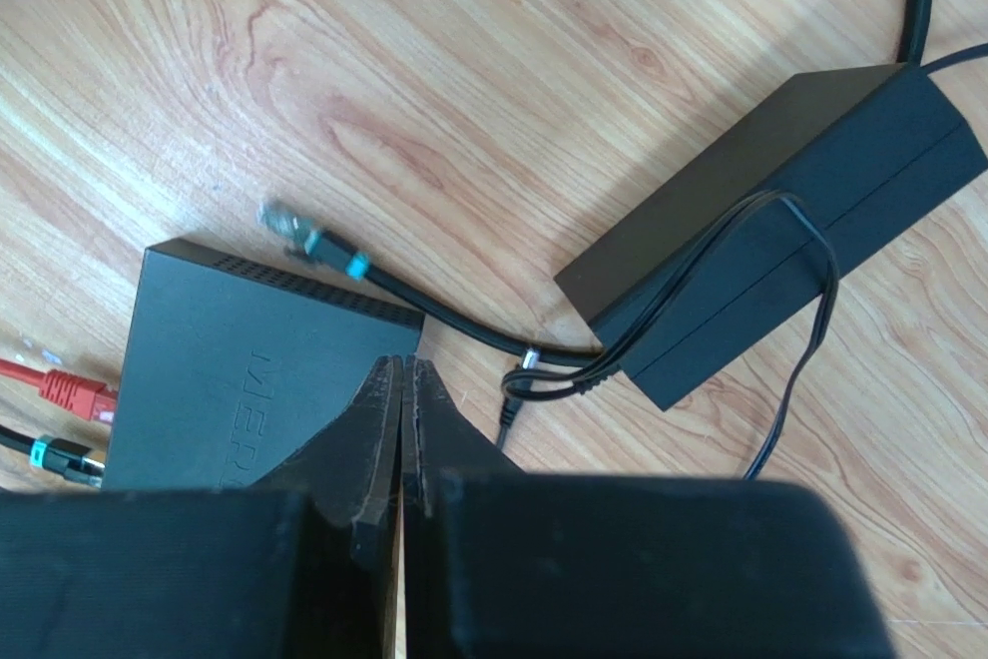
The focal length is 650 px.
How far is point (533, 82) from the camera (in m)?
0.221
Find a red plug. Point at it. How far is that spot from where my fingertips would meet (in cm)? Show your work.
Where the fingertips would meet: at (398, 371), depth: about 14.9 cm
Red plug: at (83, 395), depth: about 24.4 cm
Forward = object depth - fingertip depth = 24.4 - 14.9 = 9.5 cm
Right of the fingertips: about -12.1 cm
Down from the fingertips: about 2.0 cm
Total distance = sqrt(forward^2 + right^2 + down^2) = sqrt(9.5^2 + (-12.1)^2 + 2.0^2) = 15.5 cm
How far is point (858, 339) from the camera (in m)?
0.233
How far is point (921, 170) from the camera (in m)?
0.168
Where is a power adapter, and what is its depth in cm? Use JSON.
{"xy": [859, 141], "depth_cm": 16.7}
